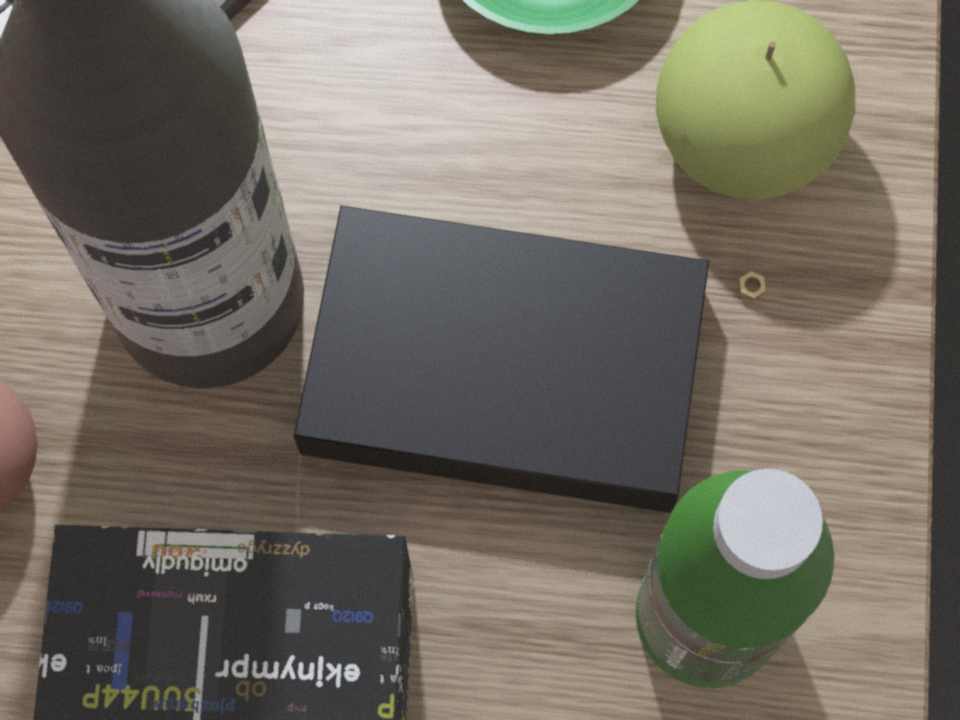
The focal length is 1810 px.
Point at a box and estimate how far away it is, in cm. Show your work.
Position in the image: (504, 359)
Opposite edges: (315, 329), (692, 387)
Size in pixels = sqrt((692 - 315)^2 + (387 - 329)^2) = 381 px
Actual size: about 14.3 cm
Distance = focal length * actual size / size in pixels = 1810 * 14.3 / 381 = 67.9 cm
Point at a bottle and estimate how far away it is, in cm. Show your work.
Position in the image: (734, 576)
Opposite edges: (670, 517), (793, 633)
Size in pixels = sqrt((793 - 670)^2 + (633 - 517)^2) = 169 px
Actual size: about 5.2 cm
Distance = focal length * actual size / size in pixels = 1810 * 5.2 / 169 = 55.7 cm
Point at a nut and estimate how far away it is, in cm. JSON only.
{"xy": [755, 279], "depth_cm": 71.1}
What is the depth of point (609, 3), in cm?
74.1
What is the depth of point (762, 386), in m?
0.701
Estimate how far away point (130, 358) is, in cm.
70.5
